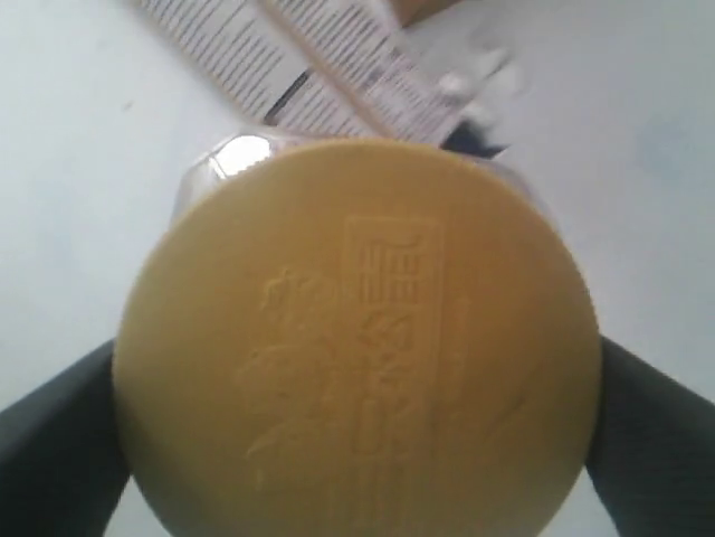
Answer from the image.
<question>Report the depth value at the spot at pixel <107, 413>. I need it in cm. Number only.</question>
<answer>9.7</answer>
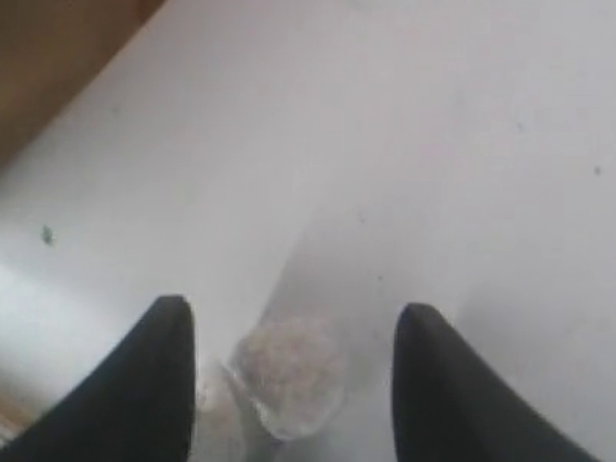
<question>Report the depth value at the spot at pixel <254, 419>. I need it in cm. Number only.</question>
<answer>13.7</answer>
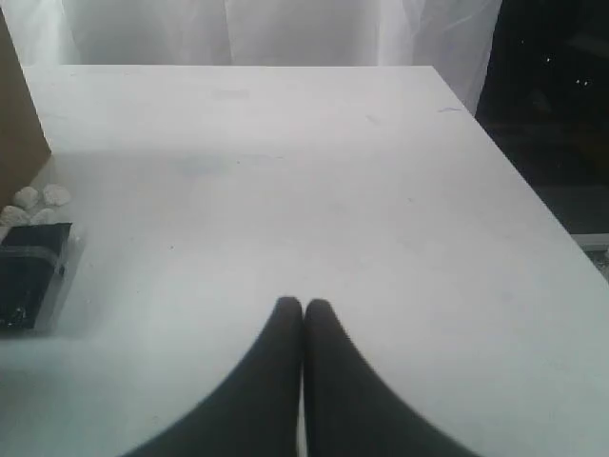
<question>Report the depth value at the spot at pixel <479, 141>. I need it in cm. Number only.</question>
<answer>51.9</answer>
